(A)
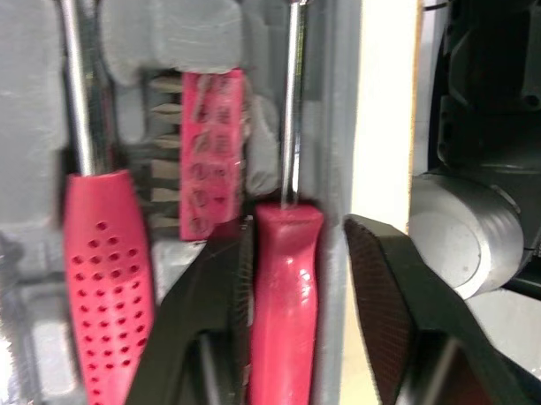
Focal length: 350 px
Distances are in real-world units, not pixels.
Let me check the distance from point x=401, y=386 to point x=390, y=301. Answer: 15 millimeters
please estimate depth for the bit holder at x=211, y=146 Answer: 92 millimeters
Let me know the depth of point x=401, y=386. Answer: 63 millimeters
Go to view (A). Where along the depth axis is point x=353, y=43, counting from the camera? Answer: 99 millimeters
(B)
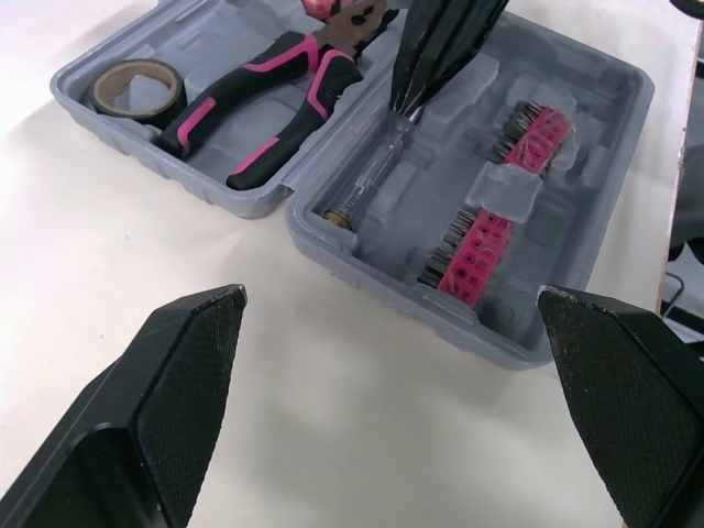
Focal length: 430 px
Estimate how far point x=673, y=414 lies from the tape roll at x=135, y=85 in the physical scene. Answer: 239 millimeters
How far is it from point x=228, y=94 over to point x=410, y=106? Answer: 87 millimeters
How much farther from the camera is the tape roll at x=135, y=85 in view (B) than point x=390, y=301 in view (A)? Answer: 143 millimeters
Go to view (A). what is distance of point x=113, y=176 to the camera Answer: 90 millimeters
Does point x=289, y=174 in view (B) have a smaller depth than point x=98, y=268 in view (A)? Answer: no
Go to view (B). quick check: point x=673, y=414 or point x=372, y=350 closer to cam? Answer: point x=673, y=414
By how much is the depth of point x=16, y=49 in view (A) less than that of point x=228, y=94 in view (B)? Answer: 125 millimeters
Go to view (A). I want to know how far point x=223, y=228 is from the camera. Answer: 91 millimeters
